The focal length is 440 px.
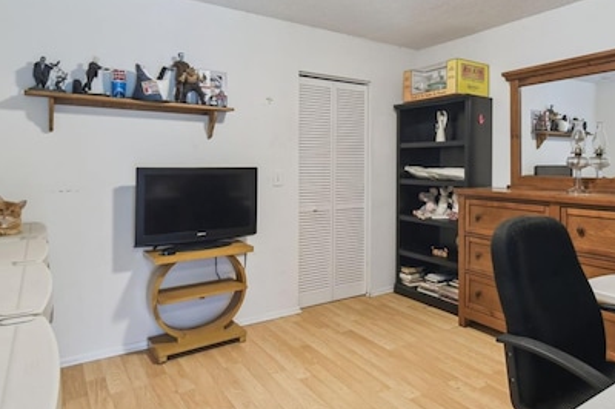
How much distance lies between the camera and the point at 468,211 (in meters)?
3.24

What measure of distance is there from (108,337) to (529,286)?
279cm

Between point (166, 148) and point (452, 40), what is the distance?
2683 millimetres

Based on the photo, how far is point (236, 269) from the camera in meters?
3.38

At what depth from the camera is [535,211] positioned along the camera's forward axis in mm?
2697

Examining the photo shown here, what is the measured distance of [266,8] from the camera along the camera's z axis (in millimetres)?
3324

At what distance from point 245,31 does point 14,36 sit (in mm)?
1429

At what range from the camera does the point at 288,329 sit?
3507 mm

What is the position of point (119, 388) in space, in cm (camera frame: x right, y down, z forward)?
(-102, 101, 277)

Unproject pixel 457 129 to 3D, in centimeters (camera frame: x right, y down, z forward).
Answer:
(139, -69, 385)

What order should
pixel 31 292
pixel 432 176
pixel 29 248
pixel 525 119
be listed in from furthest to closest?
pixel 432 176, pixel 525 119, pixel 29 248, pixel 31 292

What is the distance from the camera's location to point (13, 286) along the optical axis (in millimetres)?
1517

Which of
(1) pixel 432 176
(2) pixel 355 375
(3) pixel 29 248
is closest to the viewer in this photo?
(3) pixel 29 248

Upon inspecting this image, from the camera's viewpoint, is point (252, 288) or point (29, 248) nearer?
point (29, 248)

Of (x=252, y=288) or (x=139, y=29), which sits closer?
(x=139, y=29)

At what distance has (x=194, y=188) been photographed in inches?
125

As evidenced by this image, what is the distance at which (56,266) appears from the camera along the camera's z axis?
3.06 m

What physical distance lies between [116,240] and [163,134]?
30.4 inches

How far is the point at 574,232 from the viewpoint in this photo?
249 centimetres

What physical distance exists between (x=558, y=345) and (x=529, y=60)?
2579mm

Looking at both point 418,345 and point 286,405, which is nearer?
point 286,405

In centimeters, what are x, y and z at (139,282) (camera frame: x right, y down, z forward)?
(-111, 51, 328)

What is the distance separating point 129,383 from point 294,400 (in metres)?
0.99
